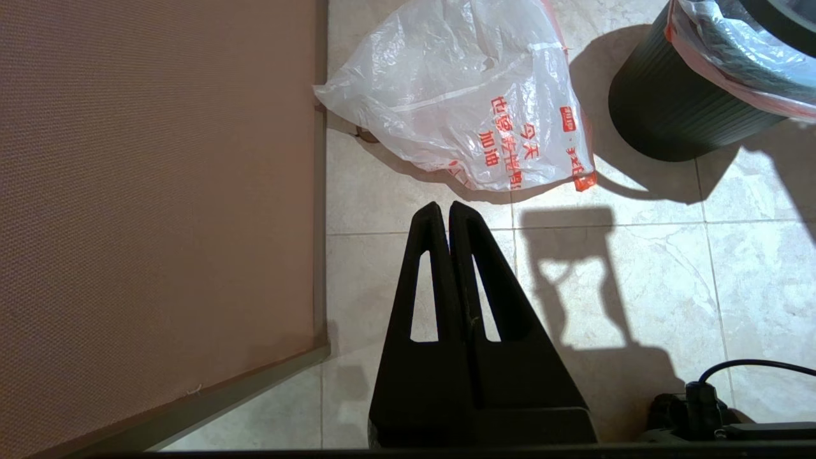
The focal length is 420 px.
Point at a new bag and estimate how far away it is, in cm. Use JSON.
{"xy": [465, 102], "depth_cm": 60.3}
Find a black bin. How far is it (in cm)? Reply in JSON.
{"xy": [669, 115], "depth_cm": 57.0}
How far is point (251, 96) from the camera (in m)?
0.444
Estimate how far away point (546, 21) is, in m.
0.614
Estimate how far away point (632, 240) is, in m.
0.659
